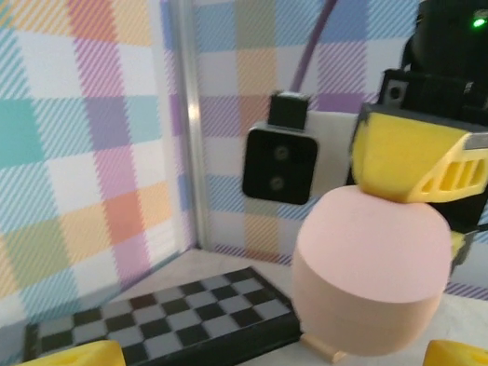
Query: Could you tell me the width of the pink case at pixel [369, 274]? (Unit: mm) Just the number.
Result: 36
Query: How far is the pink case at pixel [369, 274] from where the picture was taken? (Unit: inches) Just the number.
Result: 3.4
